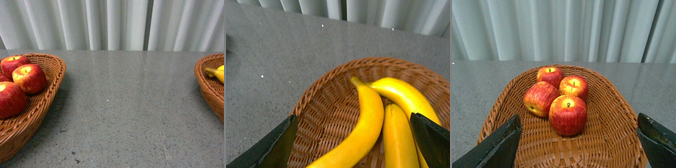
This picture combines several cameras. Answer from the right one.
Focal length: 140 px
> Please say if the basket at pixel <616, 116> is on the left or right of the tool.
right
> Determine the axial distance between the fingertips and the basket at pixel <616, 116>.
around 113 mm
